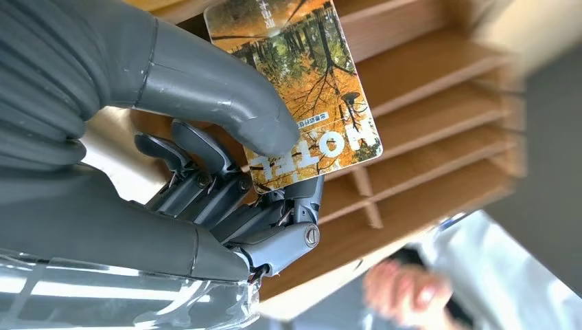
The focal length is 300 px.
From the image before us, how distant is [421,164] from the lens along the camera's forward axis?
0.621 ft

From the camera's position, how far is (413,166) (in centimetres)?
19.0

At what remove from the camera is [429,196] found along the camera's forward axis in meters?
0.202

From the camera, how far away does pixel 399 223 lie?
19.9 centimetres

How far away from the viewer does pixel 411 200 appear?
20.3 centimetres

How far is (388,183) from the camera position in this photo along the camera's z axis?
18.7cm

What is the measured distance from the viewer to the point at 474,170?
20.2 cm
